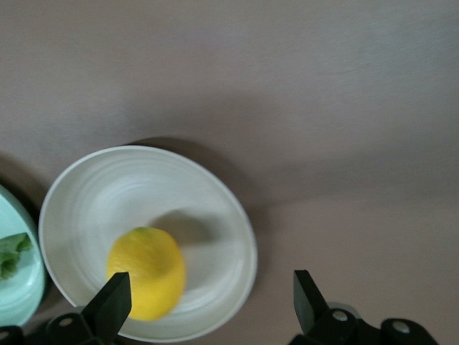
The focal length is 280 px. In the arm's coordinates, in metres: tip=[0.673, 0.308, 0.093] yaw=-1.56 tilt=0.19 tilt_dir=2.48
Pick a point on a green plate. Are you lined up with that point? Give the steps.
Green plate: pixel (21, 292)
Where the gripper would land: (230, 212)
Error right in the image: about -0.237 m
Error up in the image: about -0.105 m
Image right, in the arm's axes = (cos(yaw), sin(yaw)) = (cos(-1.56), sin(-1.56)) = (0.011, -1.000)
Image up, in the arm's axes = (-sin(yaw), cos(yaw)) = (1.000, 0.011)
Move = error right * image right + error up * image up = -0.237 * (0.011, -1.000) + (-0.105) * (1.000, 0.011) = (-0.108, 0.236) m
New position = tip + move = (0.673, 0.308) + (-0.108, 0.236) = (0.565, 0.544) m
Length of the move = sqrt((-0.108)^2 + 0.236^2) = 0.260 m
Lined up (within 0.02 m)? 0.260 >= 0.02, so no
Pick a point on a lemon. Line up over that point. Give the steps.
Lemon: pixel (147, 253)
Where the gripper would land: (230, 212)
Error right in the image: about -0.063 m
Error up in the image: about -0.019 m
Image right, in the arm's axes = (cos(yaw), sin(yaw)) = (cos(-1.56), sin(-1.56)) = (0.011, -1.000)
Image up, in the arm's axes = (-sin(yaw), cos(yaw)) = (1.000, 0.011)
Move = error right * image right + error up * image up = -0.063 * (0.011, -1.000) + (-0.019) * (1.000, 0.011) = (-0.020, 0.063) m
New position = tip + move = (0.673, 0.308) + (-0.020, 0.063) = (0.653, 0.371) m
Length of the move = sqrt((-0.020)^2 + 0.063^2) = 0.066 m
Lined up already (within 0.02 m)? 0.066 >= 0.02, so no
